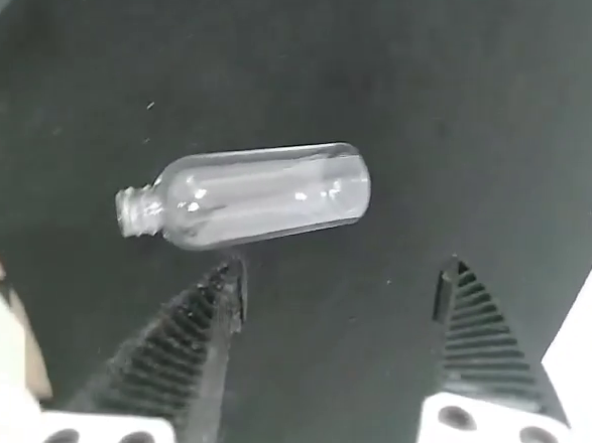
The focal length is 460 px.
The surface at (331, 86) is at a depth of 23.4 centimetres.
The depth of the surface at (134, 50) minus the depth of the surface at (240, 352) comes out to -6.7 centimetres.
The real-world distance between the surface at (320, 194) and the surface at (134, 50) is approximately 10.5 centimetres.
